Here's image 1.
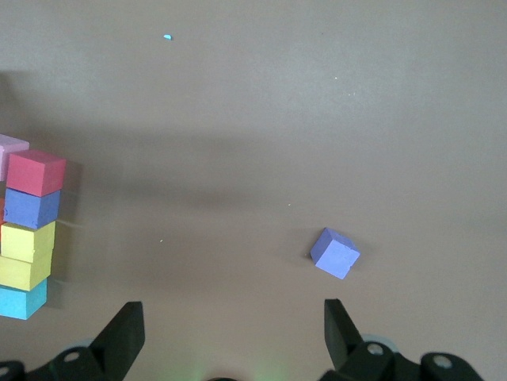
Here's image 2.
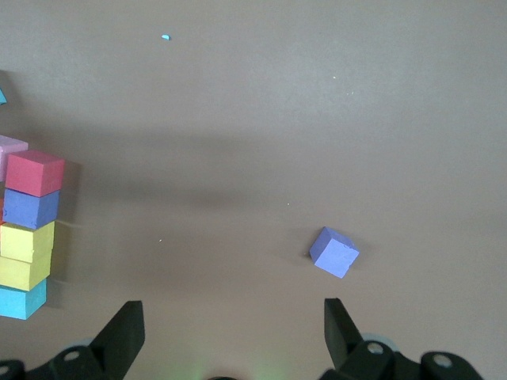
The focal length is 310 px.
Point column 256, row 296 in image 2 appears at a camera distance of 24.6 inches.
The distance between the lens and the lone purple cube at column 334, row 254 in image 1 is 21.1 inches.
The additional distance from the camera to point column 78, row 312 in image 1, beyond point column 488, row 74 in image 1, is 5.7 inches.
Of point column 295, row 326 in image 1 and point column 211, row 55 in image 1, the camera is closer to point column 211, row 55 in image 1.
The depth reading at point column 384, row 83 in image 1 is 20.2 inches.
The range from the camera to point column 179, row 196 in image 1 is 22.6 inches.
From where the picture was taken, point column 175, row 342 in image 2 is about 26.1 inches away.
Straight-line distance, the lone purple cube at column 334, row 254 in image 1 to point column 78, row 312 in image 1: 21.6 inches.
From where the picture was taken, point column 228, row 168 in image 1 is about 22.0 inches away.
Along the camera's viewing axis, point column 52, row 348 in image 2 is 26.6 inches out.
